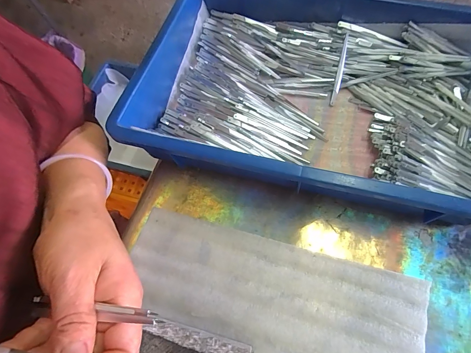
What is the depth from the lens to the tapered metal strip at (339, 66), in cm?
37.9
